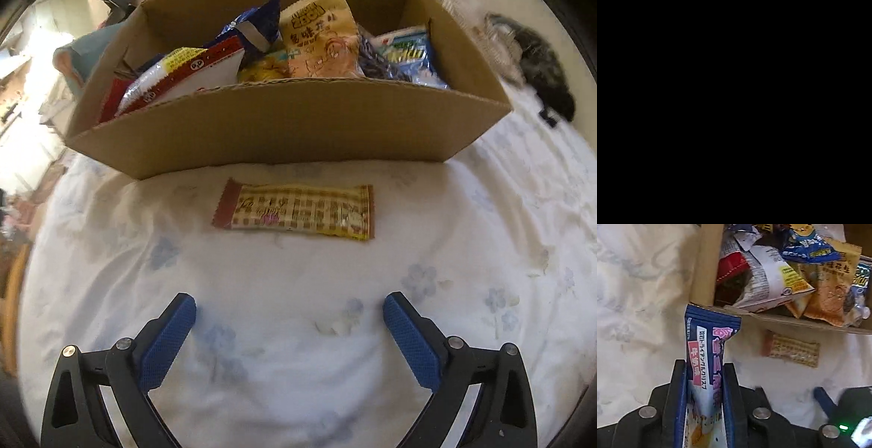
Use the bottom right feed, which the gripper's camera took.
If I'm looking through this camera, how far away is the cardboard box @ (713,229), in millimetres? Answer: 201 mm
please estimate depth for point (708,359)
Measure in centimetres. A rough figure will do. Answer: 10 cm
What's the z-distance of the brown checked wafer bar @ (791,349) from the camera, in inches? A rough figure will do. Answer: 12 in
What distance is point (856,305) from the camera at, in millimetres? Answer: 304 mm
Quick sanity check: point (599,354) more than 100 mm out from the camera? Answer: yes
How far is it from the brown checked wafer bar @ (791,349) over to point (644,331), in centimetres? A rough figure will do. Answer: 19 cm
